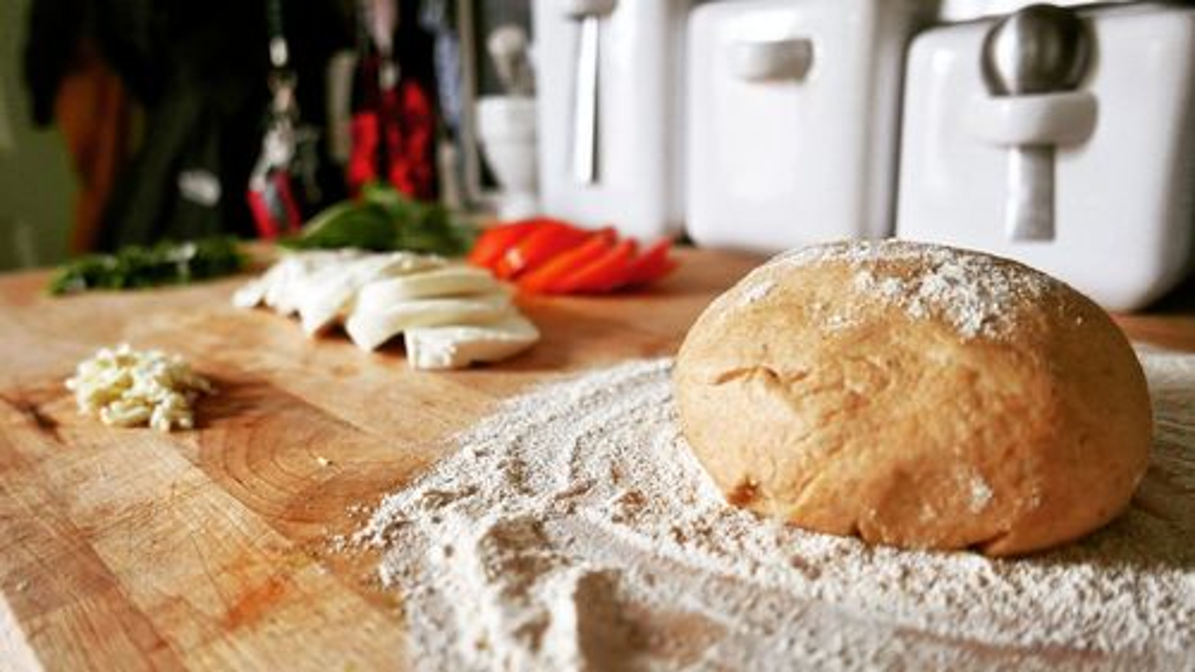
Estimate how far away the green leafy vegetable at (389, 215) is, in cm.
62.6
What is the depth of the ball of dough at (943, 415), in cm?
24.3
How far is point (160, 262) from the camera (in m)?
0.60
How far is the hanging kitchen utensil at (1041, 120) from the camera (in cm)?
40.8
